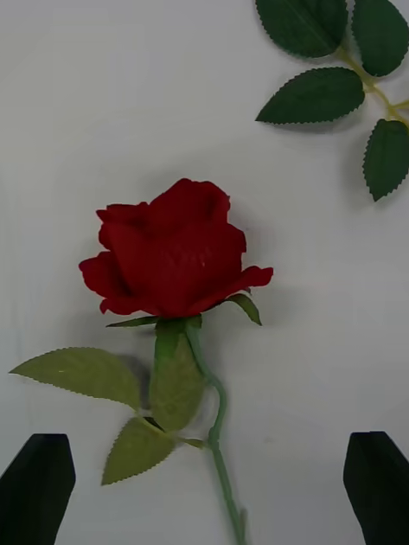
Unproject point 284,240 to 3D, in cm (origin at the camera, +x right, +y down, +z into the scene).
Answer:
(4.7, -1.9, 20.0)

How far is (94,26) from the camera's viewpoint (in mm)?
209

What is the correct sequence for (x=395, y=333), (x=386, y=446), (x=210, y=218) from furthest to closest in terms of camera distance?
(x=395, y=333)
(x=210, y=218)
(x=386, y=446)

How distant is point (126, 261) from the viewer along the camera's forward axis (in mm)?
154

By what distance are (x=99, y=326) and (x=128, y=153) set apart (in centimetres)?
10.9

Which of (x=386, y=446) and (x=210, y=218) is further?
(x=210, y=218)

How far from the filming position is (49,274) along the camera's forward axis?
0.216 m

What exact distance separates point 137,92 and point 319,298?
0.165 metres

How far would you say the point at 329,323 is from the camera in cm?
19.8

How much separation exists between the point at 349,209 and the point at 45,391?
8.64 inches

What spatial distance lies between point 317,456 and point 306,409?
29 millimetres

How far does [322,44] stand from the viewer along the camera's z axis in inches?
7.55

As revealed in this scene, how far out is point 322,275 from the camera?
0.651ft

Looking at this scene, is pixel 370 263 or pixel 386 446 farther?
pixel 370 263

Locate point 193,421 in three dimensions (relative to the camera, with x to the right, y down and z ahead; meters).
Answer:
(-0.007, 0.092, 0.208)

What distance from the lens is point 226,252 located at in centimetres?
15.4

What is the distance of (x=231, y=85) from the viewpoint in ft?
0.661

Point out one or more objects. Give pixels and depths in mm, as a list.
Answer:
- bloom [175,252]: 148 mm
